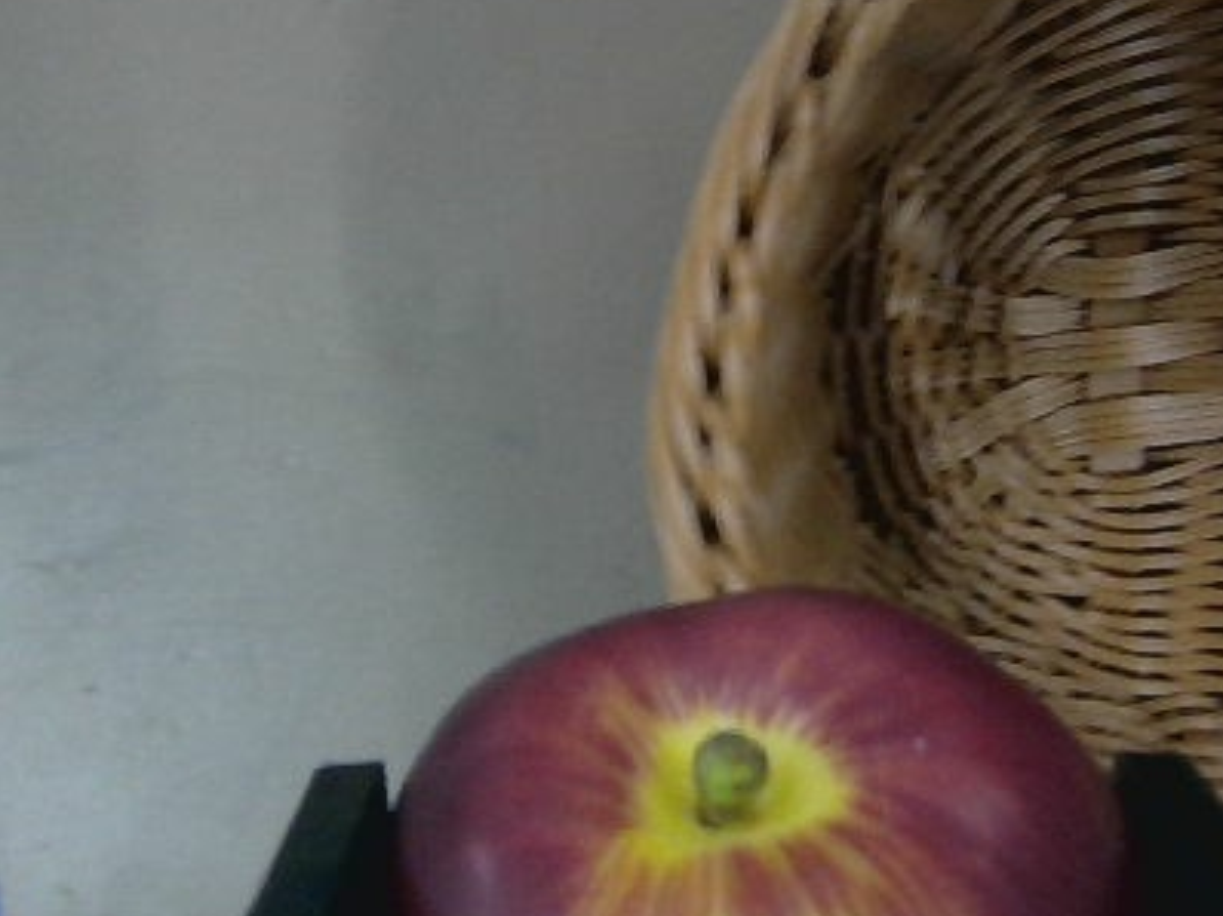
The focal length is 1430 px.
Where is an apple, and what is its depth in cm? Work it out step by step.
Location: (760, 813)
Edge pixels: (401, 811), (1116, 811)
Size in pixels = 1116 - 401 = 715 px
Physical size ≈ 6.9 cm
Distance from the camera = focal length * physical size / size in pixels = 1430 * 6.9 / 715 = 13.8 cm
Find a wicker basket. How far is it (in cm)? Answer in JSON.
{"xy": [1006, 361], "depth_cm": 29.5}
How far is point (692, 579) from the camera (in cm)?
23.9
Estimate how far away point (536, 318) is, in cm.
30.4
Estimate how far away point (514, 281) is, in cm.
30.3
